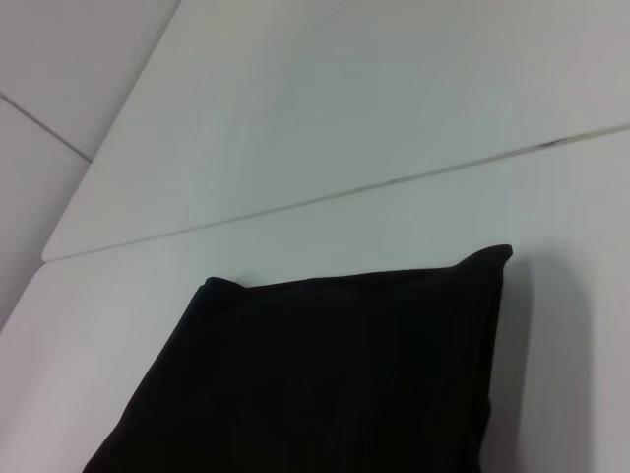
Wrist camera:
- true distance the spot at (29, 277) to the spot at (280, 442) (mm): 657
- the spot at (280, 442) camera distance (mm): 342
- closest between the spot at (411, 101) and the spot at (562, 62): spot at (562, 62)
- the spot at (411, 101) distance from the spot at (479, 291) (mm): 205
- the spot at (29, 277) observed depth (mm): 864
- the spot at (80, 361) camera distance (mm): 592
